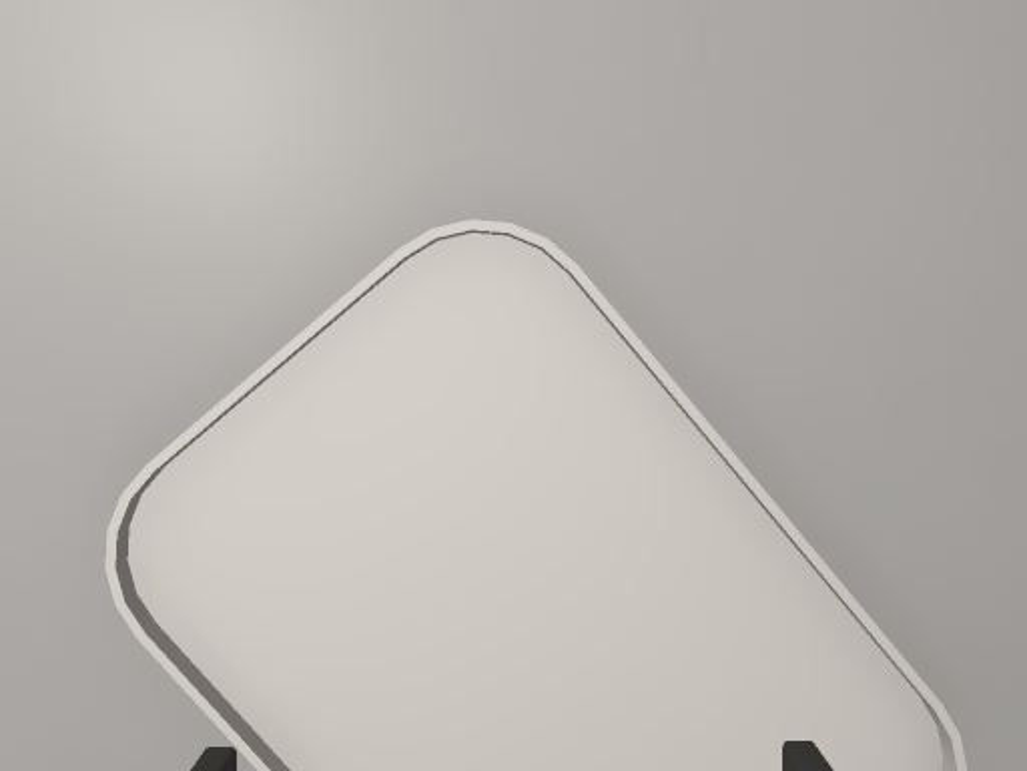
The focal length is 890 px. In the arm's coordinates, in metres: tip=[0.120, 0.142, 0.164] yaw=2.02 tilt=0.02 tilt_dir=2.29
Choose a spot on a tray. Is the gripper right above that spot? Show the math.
Tray: pixel (496, 551)
Spot straight below the gripper: (504, 616)
Gap right in the image ~ -0.002 m
Gap up in the image ~ 0.017 m
Image right, in the arm's axes = (cos(yaw), sin(yaw)) = (cos(2.02), sin(2.02)) = (-0.434, 0.901)
Image up, in the arm's axes = (-sin(yaw), cos(yaw)) = (-0.901, -0.434)
Move = gap right * image right + gap up * image up = -0.002 * (-0.434, 0.901) + 0.017 * (-0.901, -0.434) = (-0.014, -0.009) m
Goal = tip + move = (0.120, 0.142) + (-0.014, -0.009) = (0.106, 0.133) m
Length of the move = sqrt((-0.014)**2 + (-0.009)**2) = 0.017 m
Lined up (within 0.02 m)? 0.017 < 0.02, so yes
